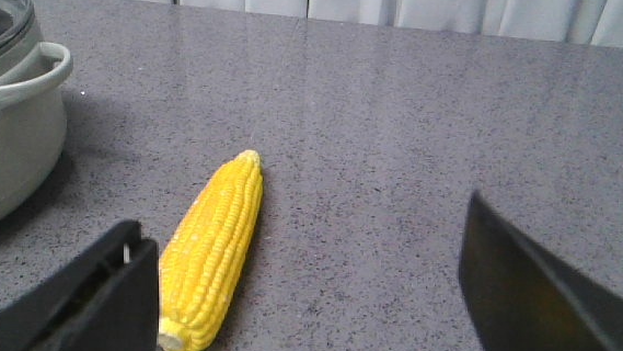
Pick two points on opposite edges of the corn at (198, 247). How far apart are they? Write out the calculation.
Physical size ≈ 4.7 cm
Opposite edges: (172, 239), (242, 262)
Size in the image = sqrt((242 - 172)^2 + (262 - 239)^2) = 74 px
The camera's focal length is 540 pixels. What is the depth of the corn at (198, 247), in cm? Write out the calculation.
Distance from the camera = focal length * physical size / size in the image = 540 * 4.7 / 74 = 34.3 cm
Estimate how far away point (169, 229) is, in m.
0.414
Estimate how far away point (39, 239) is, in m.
0.399
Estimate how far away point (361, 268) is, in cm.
39.0
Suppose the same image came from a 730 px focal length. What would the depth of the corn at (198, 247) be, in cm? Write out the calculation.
Distance from the camera = focal length * physical size / size in the image = 730 * 4.7 / 74 = 46.4 cm
